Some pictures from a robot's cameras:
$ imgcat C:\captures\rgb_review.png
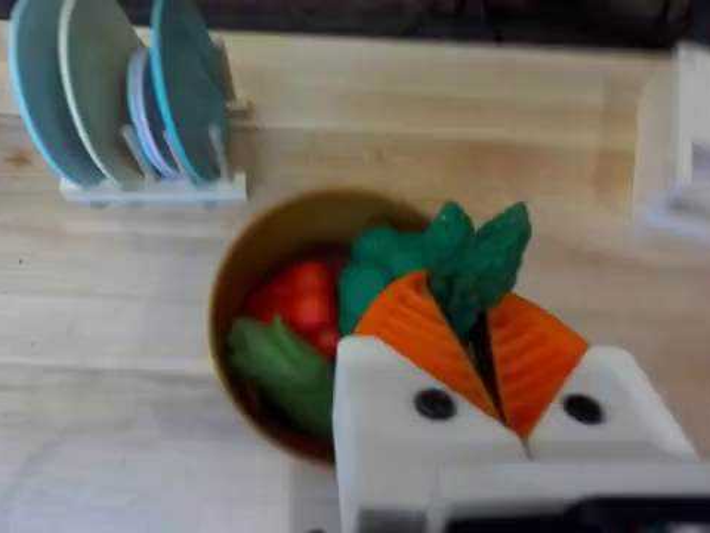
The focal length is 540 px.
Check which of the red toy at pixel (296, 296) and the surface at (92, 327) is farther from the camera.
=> The surface at (92, 327)
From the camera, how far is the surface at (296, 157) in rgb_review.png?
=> 0.400 metres
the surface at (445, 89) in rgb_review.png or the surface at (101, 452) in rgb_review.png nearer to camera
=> The surface at (101, 452) in rgb_review.png
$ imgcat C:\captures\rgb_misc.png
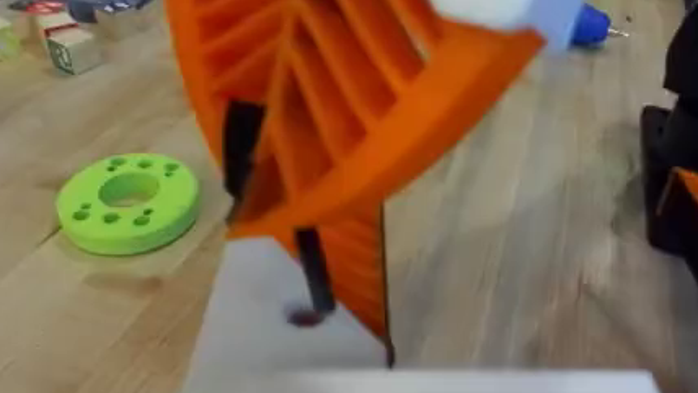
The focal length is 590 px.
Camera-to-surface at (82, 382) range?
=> 0.319 metres
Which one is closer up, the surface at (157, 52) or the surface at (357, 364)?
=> The surface at (357, 364)
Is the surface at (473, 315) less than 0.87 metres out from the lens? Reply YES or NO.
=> YES
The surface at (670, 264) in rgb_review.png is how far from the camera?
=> 0.398 metres
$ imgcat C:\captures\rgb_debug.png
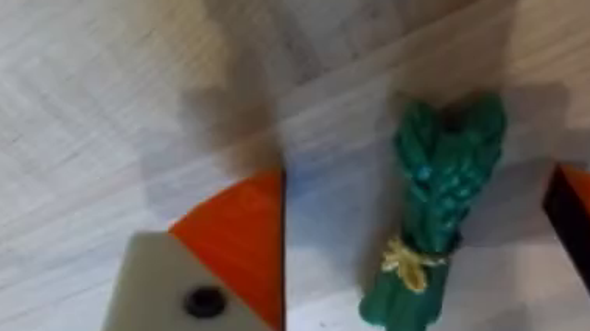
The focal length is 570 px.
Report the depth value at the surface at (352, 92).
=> 0.178 metres
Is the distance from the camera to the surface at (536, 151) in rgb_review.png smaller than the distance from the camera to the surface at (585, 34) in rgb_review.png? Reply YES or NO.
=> YES
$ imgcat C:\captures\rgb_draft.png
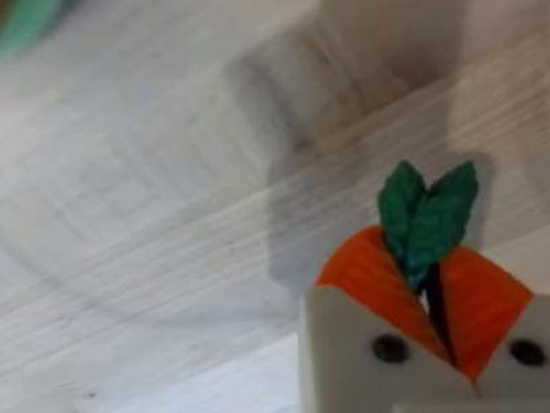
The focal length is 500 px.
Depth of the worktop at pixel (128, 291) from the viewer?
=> 0.265 metres
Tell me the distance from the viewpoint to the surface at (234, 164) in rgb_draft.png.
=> 0.235 metres
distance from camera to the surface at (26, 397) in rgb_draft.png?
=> 0.296 metres
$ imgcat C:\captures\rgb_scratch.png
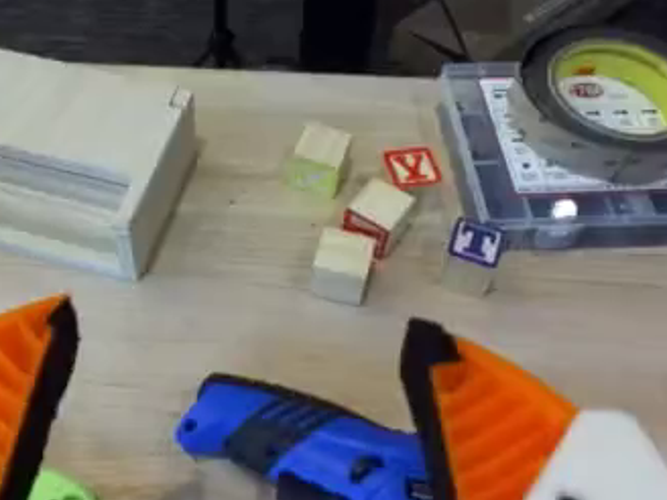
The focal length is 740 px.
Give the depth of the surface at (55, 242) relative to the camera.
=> 0.424 metres
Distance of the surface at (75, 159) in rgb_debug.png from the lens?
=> 0.186 metres
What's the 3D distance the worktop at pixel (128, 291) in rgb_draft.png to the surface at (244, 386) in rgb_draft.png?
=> 0.089 metres
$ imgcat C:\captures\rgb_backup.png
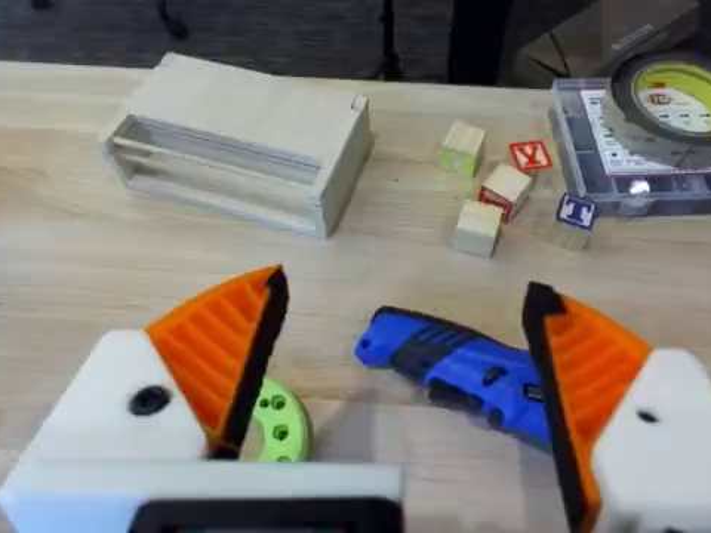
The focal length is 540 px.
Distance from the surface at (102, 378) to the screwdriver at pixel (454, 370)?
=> 0.243 metres
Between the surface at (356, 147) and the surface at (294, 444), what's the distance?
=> 0.235 metres
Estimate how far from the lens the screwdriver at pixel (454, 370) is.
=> 0.335 metres
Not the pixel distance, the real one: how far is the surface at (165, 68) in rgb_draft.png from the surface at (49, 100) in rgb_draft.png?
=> 0.054 metres
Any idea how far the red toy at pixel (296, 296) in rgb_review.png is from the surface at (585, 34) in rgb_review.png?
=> 1.592 metres
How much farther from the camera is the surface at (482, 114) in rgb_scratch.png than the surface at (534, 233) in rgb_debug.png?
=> 0.270 metres
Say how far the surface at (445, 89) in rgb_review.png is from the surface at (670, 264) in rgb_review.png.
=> 0.209 metres
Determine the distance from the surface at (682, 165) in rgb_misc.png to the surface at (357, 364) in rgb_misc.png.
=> 0.432 metres
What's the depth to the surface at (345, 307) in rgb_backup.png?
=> 0.402 metres
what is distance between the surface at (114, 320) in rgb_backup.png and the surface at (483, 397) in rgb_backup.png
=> 0.267 metres
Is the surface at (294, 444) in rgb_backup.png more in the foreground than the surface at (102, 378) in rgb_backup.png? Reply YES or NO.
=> NO
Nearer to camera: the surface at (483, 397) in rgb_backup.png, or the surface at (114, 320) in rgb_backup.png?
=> The surface at (483, 397) in rgb_backup.png
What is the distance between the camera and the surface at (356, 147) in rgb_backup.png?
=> 0.441 metres
